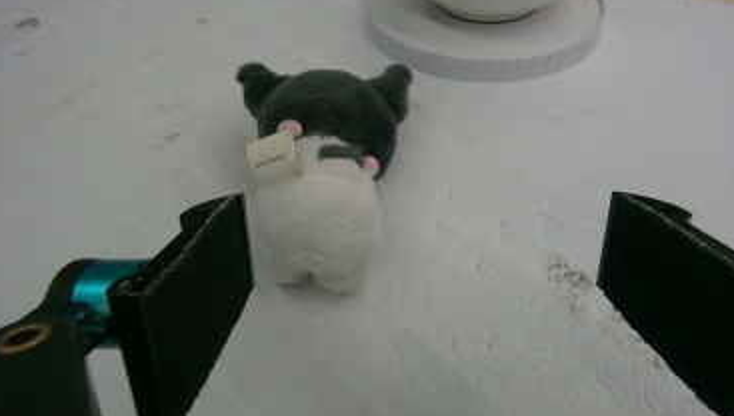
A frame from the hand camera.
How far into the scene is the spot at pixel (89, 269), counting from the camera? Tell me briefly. Depth: 75mm.
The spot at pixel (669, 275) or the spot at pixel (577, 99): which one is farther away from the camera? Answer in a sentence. It's the spot at pixel (577, 99).
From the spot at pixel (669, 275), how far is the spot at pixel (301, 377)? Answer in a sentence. It comes to 122mm.
